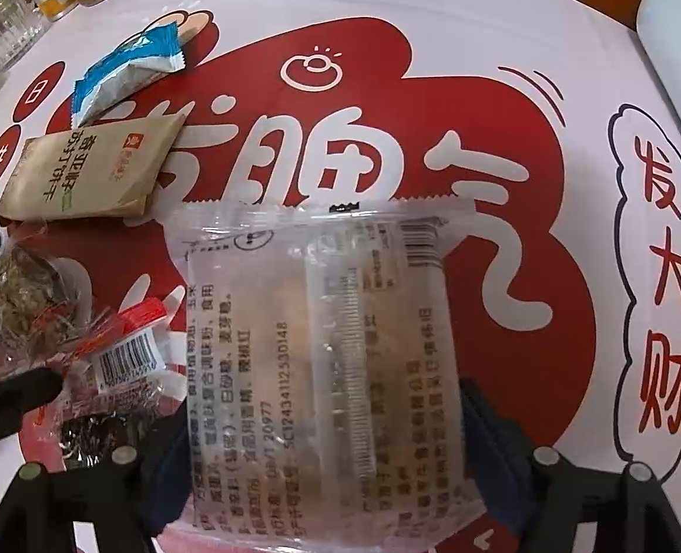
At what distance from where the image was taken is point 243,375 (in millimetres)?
81

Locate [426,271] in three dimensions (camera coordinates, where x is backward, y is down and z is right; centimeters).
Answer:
(-8.9, -0.1, 2.2)

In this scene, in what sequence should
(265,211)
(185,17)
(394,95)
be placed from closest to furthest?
(265,211)
(394,95)
(185,17)

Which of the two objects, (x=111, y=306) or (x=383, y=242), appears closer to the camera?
(x=383, y=242)

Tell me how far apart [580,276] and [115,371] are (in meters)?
0.20

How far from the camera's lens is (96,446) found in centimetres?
10.0

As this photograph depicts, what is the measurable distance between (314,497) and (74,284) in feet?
0.47

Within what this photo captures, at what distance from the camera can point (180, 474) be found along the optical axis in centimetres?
7.1

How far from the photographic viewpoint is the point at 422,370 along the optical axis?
8.2 cm

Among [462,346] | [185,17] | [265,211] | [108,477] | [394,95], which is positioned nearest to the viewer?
[108,477]

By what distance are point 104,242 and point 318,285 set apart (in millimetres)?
118

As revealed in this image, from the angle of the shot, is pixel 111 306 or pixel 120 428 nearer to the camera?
pixel 120 428

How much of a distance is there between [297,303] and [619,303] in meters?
0.14

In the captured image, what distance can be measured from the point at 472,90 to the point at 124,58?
0.19 m

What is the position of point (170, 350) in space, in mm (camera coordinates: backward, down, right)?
(-125, 28, -65)

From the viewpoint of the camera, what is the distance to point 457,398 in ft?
0.27

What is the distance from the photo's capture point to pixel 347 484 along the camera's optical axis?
75 mm

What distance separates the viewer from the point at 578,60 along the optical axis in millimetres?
165

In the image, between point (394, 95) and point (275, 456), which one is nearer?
point (275, 456)

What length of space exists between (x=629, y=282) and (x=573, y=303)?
0.127ft

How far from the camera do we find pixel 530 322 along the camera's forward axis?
124mm

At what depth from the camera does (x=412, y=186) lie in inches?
5.54

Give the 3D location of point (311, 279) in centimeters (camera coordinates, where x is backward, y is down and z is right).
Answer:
(-8.7, 0.1, -0.7)
